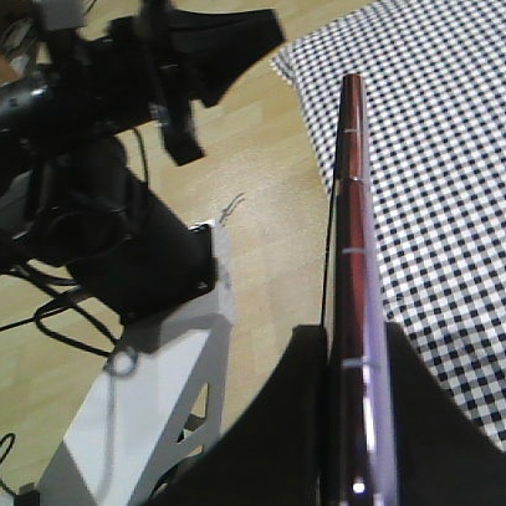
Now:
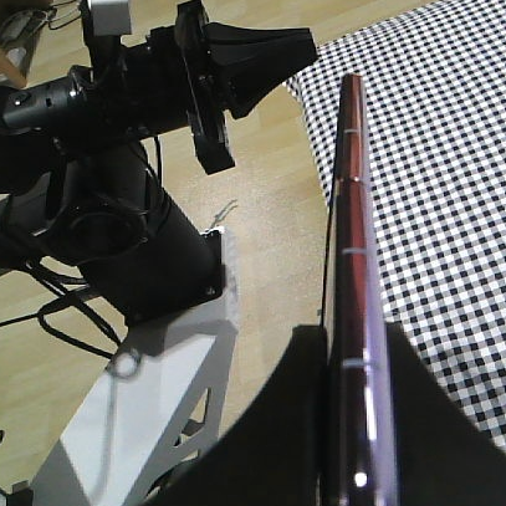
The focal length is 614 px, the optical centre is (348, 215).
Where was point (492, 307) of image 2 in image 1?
[497, 287]
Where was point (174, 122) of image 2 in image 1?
[143, 114]
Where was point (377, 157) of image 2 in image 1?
[373, 141]
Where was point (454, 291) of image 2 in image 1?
[457, 272]
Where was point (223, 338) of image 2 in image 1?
[218, 333]
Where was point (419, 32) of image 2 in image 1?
[412, 11]
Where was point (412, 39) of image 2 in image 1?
[404, 18]
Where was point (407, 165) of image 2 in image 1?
[404, 148]
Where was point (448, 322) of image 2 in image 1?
[452, 305]
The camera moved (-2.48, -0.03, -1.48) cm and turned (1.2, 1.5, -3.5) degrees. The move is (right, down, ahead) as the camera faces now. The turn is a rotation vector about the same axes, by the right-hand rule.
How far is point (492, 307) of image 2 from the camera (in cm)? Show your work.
Same point in image 1: (497, 287)
Lens distortion: small
Without the rotation = (497, 287) rotated by (-1.2, -1.5, 3.5) degrees = (475, 308)
Shift in x = 475 - 492 = -17 px
Pixels from centre = 475 - 348 = 127 px
Depth = (focal length * move right - pixels from centre * move ahead) / shift = (614 * (-2.48) - 127 * (-1.48)) / (-17) = (-1522.72 - (-187.96)) / (-17) = -1334.76 / (-17) = 78.5 cm
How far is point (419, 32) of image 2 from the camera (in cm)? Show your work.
Same point in image 1: (412, 11)
Lens distortion: small
Without the rotation = (412, 11) rotated by (-1.2, -1.5, 3.5) degrees = (407, 29)
Shift in x = 407 - 419 = -12 px
Pixels from centre = 407 - 348 = 59 px
Depth = (focal length * move right - pixels from centre * move ahead) / shift = (614 * (-2.48) - 59 * (-1.48)) / (-12) = (-1522.72 - (-87.32)) / (-12) = -1435.4 / (-12) = 119.6 cm
